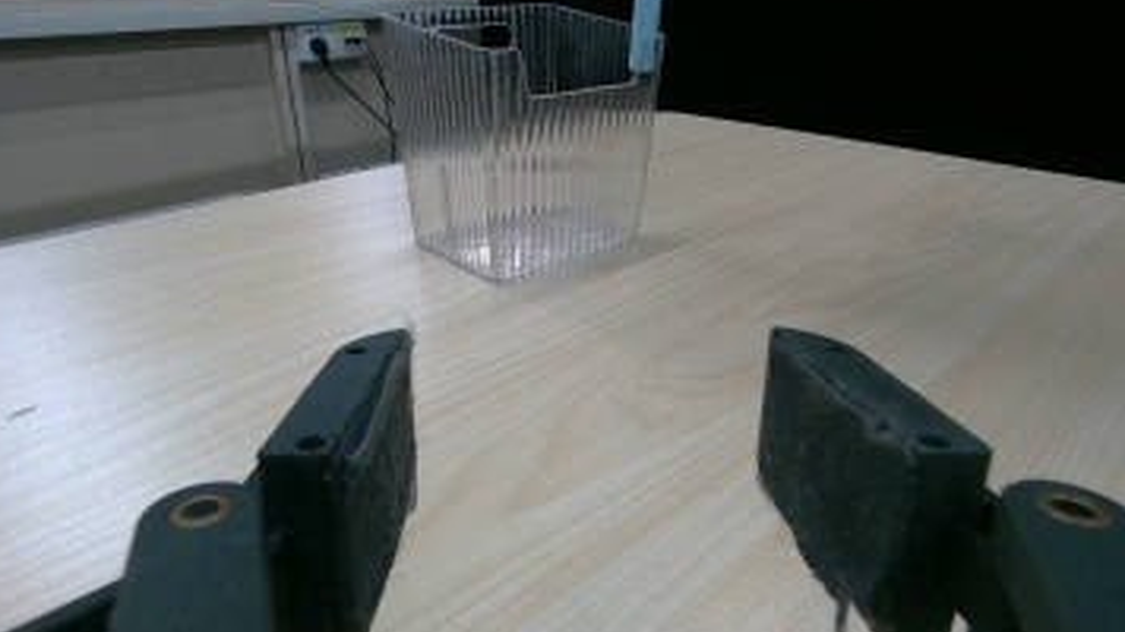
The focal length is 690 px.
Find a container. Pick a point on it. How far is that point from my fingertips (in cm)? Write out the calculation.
Where the fingertips would meet: at (592, 374), depth ~ 11.4 cm
Container: at (522, 99), depth ~ 28.6 cm
Forward = object depth - fingertip depth = 28.6 - 11.4 = 17.2 cm
Right of the fingertips ~ -1.4 cm
Down from the fingertips ~ -10.3 cm
Straight-line distance = sqrt(forward**2 + right**2 + down**2) = sqrt(17.2**2 + (-1.4)**2 + (-10.3)**2) = 20.1 cm
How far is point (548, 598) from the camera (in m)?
0.164
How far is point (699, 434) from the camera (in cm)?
22.2
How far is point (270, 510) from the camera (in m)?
0.069
